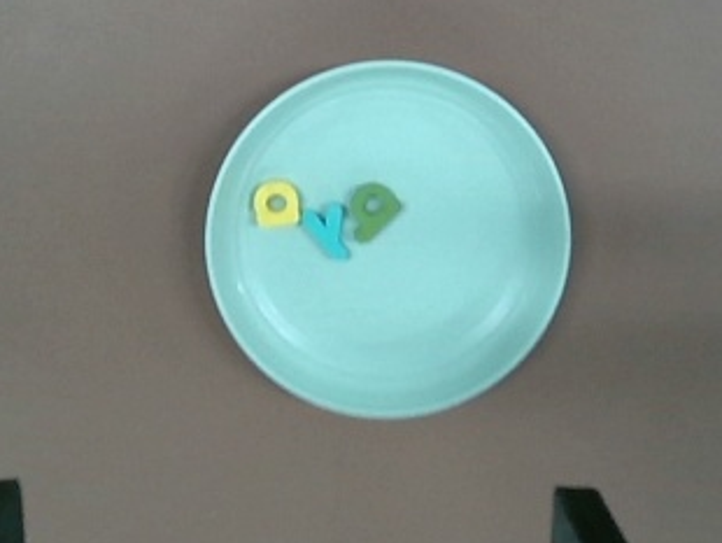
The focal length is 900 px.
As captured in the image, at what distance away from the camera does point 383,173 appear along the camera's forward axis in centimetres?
50.5

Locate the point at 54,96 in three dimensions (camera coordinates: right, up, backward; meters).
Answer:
(-0.171, 0.098, -0.494)

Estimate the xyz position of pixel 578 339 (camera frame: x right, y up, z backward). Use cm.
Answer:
(12.8, -3.9, -53.7)

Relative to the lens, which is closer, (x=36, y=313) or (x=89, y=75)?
(x=89, y=75)

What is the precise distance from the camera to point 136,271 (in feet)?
1.712

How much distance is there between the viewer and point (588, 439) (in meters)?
0.554

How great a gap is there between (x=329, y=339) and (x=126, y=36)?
0.676ft

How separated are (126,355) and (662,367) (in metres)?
0.316

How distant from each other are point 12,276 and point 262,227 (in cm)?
14.9

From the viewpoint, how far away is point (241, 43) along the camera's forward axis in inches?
19.21

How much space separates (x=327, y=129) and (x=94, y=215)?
0.142 m

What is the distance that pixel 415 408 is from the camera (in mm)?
527

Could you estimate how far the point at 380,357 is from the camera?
0.532m

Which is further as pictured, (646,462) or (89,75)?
(646,462)

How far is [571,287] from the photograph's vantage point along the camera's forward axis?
529 millimetres

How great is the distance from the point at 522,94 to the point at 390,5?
8.9 centimetres

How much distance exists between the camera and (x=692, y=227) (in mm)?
520

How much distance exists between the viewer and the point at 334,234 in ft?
1.676

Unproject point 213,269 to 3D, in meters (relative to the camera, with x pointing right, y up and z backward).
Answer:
(-0.081, 0.002, -0.498)

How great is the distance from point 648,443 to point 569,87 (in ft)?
0.726

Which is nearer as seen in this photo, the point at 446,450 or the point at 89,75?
the point at 89,75
